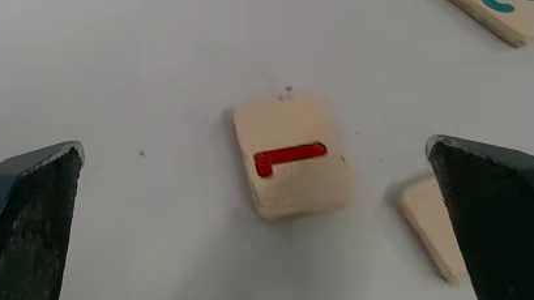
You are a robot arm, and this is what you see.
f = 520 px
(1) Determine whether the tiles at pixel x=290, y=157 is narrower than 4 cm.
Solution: yes
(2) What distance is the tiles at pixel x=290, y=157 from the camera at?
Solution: 146 mm
